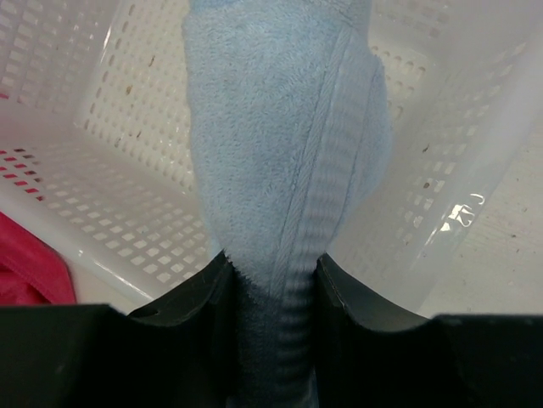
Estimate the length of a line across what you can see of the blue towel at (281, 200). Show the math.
True size ≈ 6.3 cm
Endpoints: (202, 206), (366, 194)
Size in the image = √((366 − 202)² + (206 − 194)²) = 164 px
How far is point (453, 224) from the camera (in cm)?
16.5
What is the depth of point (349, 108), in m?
0.109
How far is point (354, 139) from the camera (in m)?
0.114
